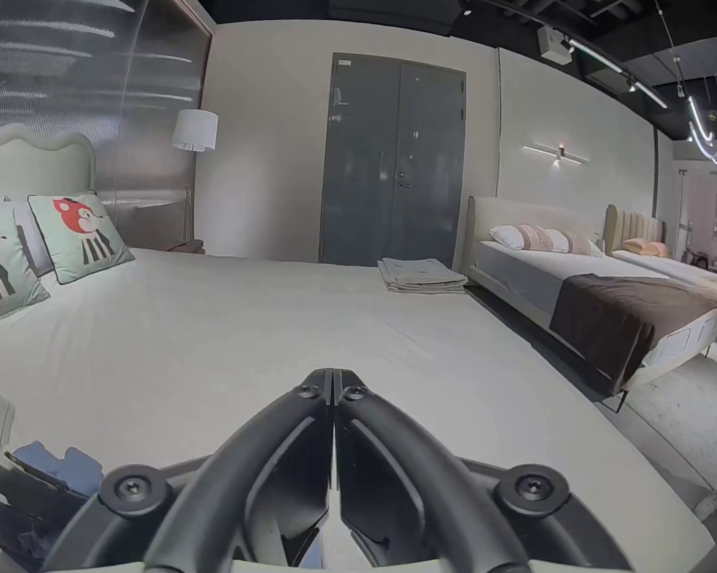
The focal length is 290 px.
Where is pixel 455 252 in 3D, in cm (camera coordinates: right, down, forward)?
(105.9, -35.3, 299.0)

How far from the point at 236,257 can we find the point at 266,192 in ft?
5.350

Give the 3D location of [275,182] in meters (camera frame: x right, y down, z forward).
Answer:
(-0.815, -1.017, 2.598)

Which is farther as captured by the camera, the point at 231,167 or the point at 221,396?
the point at 231,167

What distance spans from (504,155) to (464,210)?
79.6 centimetres

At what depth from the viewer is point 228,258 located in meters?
1.227

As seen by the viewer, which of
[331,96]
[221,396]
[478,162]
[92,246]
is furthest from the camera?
[478,162]

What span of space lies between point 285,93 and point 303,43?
62.0 centimetres

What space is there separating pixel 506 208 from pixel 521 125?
1054 mm

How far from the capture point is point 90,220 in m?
0.805

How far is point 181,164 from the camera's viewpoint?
217.3cm

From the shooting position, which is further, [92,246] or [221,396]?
[92,246]

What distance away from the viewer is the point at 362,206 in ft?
9.038

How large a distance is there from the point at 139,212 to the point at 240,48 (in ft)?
6.735

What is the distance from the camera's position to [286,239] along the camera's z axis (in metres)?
2.786

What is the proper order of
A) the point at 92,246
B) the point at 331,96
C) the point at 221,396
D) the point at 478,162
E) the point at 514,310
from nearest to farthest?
1. the point at 221,396
2. the point at 92,246
3. the point at 514,310
4. the point at 331,96
5. the point at 478,162

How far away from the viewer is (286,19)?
203.0 cm

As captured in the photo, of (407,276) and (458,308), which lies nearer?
(458,308)

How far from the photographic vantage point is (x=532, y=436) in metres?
0.372

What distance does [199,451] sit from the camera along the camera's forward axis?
0.985ft

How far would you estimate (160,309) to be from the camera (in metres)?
0.651

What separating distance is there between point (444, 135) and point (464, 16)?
64.14 inches

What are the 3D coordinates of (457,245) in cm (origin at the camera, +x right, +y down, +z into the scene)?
(107.8, -42.7, 296.6)
